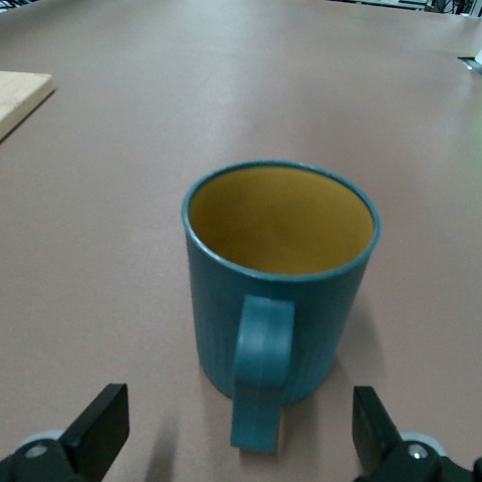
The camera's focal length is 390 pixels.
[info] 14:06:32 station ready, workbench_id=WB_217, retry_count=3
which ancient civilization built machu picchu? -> the inca
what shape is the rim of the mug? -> round
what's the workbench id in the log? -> WB_217
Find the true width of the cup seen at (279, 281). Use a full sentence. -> The physical width of the cup seen at (279, 281) comes out to 71 millimeters.
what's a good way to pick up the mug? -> grip it by the handle
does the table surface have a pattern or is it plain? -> the table surface looks plain and smooth, with no bold pattern.
